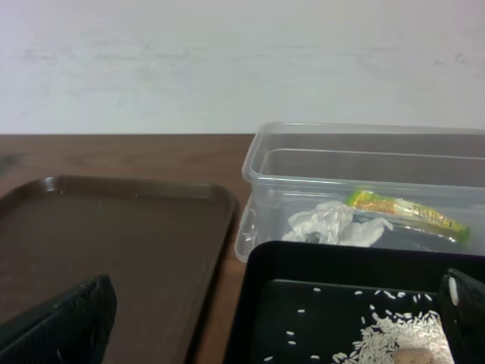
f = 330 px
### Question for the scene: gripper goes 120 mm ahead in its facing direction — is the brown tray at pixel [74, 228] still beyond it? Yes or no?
Yes.

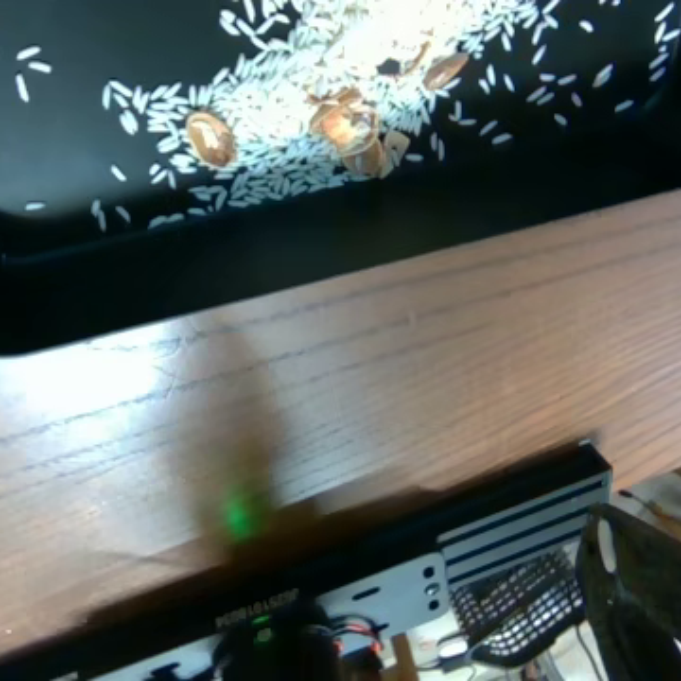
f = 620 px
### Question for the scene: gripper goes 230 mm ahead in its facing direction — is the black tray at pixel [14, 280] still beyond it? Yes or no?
No.

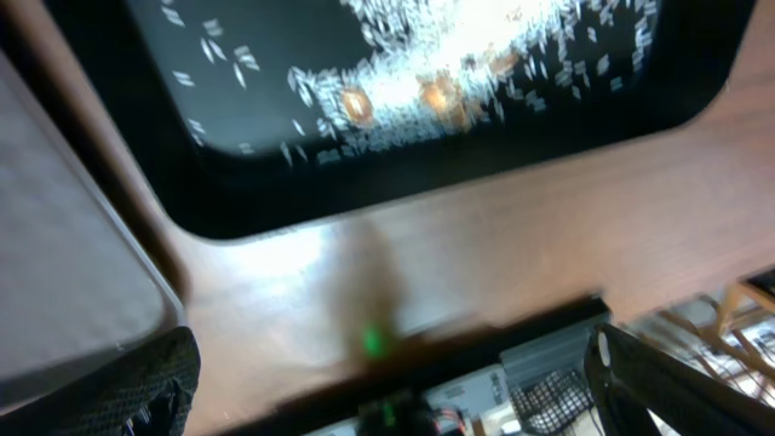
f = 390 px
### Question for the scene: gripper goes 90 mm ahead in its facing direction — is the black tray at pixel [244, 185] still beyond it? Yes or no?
Yes.

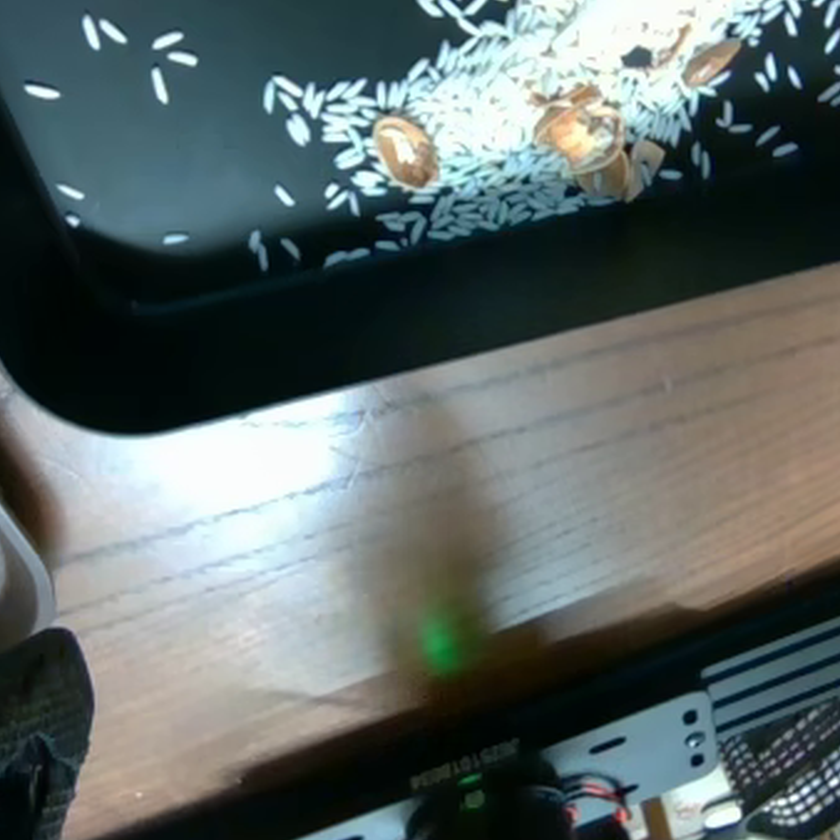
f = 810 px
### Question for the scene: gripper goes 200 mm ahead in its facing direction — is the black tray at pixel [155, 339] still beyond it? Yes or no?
No.

